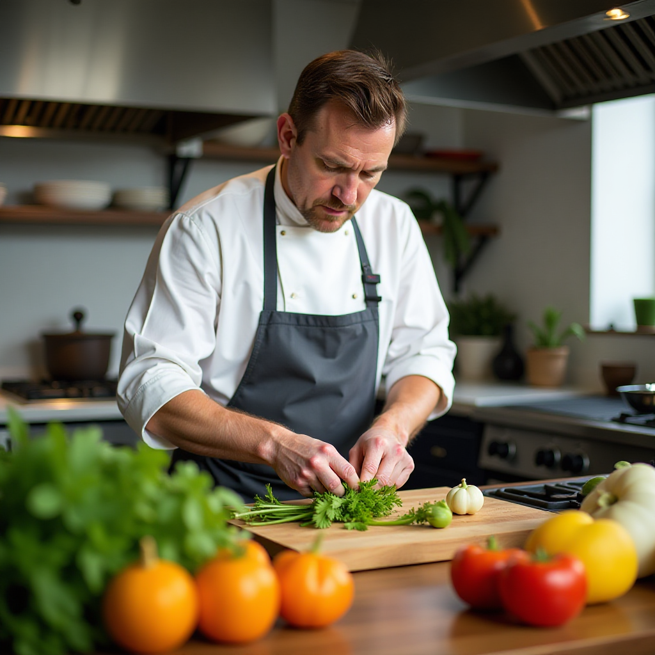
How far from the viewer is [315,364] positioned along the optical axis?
197 centimetres

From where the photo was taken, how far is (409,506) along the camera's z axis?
5.01ft

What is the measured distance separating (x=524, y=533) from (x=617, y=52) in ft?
5.56

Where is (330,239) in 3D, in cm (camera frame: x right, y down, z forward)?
(1, -21, 205)

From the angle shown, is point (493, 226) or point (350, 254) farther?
point (493, 226)

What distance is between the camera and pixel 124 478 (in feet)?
2.81

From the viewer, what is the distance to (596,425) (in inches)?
102

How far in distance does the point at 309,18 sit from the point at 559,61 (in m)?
1.49

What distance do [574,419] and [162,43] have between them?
182cm

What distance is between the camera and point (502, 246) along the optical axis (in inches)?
156

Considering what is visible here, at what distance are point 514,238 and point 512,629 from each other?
3.07m

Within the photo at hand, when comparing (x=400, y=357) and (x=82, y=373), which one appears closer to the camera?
(x=400, y=357)

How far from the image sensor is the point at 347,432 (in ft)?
6.67

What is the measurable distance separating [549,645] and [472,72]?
2.16 m

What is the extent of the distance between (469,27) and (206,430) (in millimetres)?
1288

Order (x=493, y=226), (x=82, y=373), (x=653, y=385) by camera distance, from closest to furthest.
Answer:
(x=653, y=385), (x=82, y=373), (x=493, y=226)

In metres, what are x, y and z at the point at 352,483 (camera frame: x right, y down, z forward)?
(0.04, 0.27, 1.45)

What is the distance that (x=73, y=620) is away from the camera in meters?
0.85

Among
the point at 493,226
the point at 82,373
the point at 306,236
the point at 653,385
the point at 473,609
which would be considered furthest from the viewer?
the point at 493,226

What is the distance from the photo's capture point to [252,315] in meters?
1.94

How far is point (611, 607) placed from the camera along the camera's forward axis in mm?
1074

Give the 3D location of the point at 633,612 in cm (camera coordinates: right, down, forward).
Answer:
(38, 35, 106)

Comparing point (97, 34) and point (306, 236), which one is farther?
point (97, 34)
